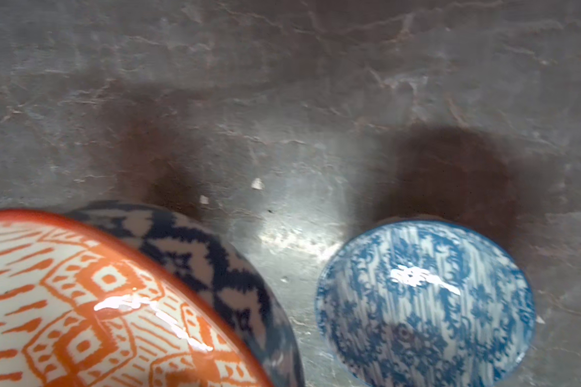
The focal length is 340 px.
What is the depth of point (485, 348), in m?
0.208
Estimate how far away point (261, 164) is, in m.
0.245
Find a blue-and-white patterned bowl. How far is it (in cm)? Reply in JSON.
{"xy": [425, 297], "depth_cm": 23.9}
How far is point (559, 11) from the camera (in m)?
0.173
